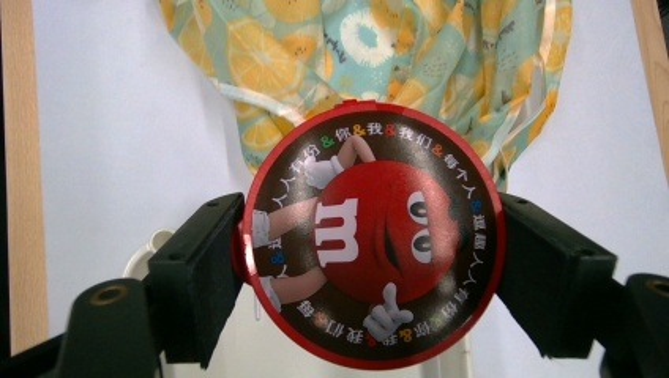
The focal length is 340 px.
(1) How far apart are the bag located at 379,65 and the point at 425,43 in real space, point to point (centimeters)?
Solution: ~4.0 centimetres
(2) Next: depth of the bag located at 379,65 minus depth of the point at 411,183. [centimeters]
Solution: ~18.1 centimetres
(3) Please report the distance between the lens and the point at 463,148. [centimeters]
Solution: ~8.2 centimetres
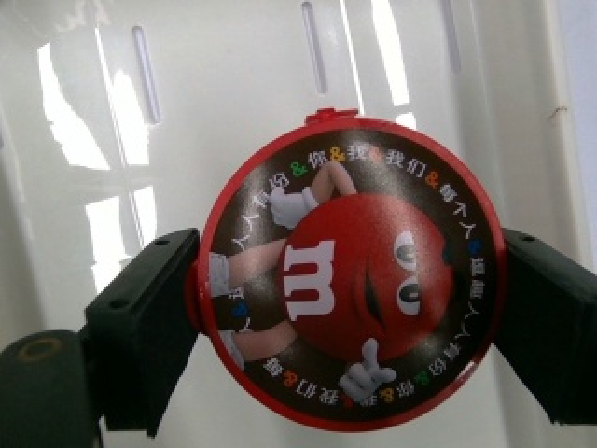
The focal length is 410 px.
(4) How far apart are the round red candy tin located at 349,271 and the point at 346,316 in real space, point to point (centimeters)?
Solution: ~0.9 centimetres
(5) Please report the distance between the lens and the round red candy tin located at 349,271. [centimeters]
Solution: ~7.7 centimetres
